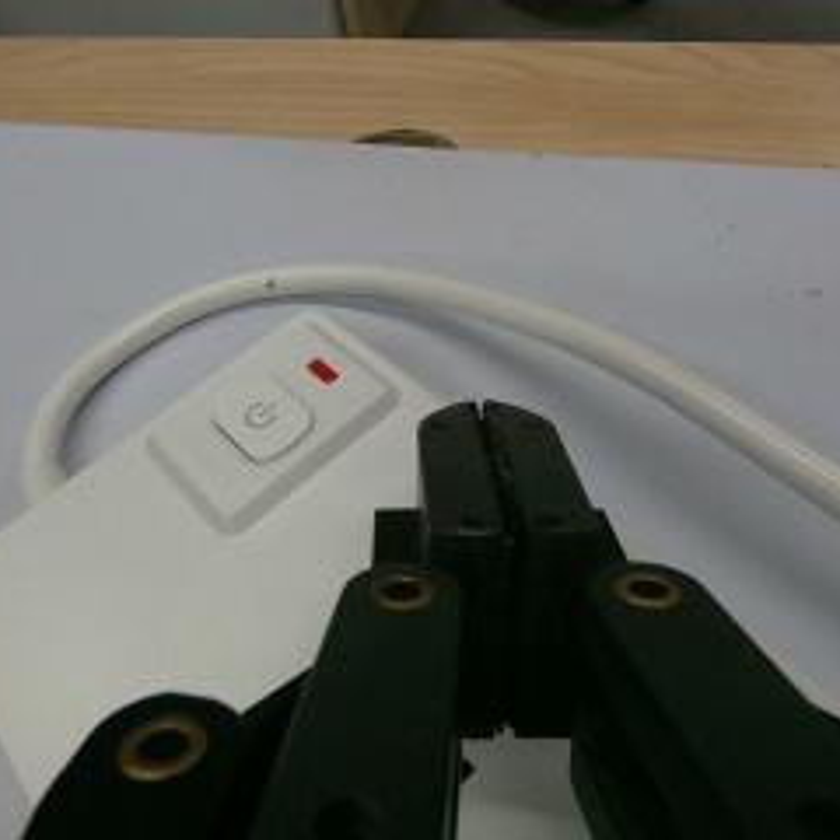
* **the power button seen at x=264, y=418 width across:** 1.3cm
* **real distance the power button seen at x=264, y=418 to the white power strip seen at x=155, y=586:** 3.3cm
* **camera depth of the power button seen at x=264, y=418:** 13.2cm
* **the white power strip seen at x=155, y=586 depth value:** 11.8cm
